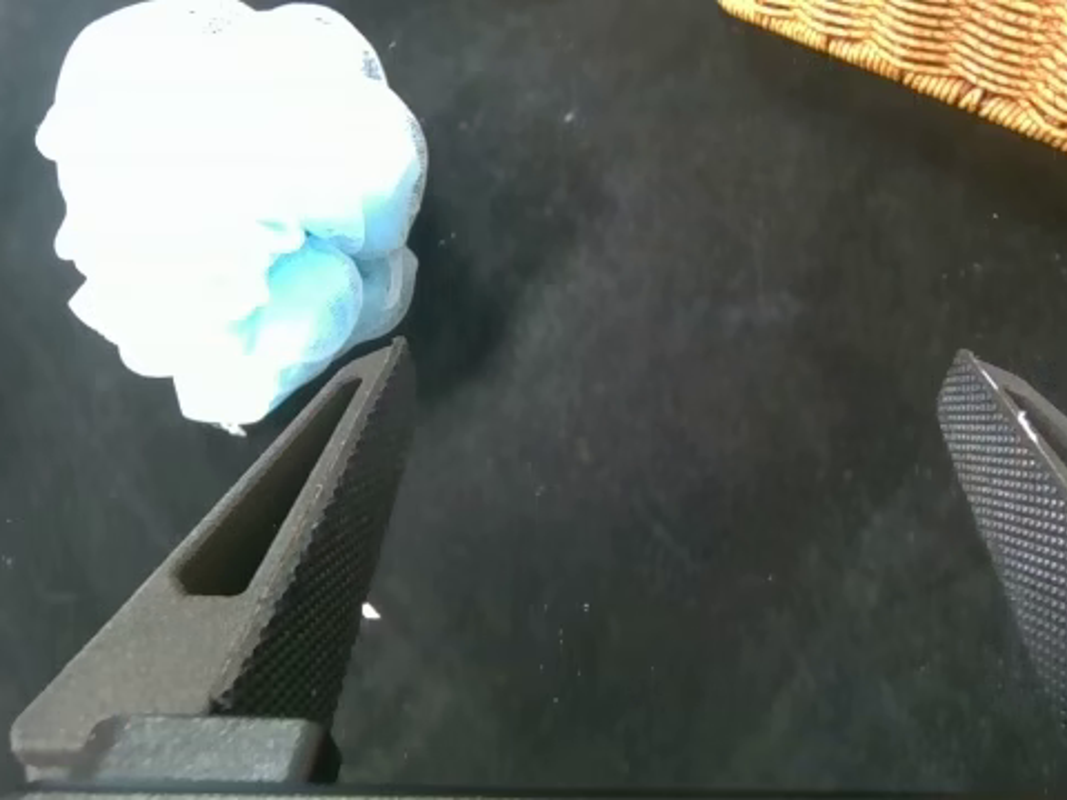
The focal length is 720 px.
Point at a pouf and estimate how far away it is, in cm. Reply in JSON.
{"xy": [230, 201], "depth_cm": 22.2}
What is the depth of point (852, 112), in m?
0.265
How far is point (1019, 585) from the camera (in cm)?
9.9
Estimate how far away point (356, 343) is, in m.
0.274
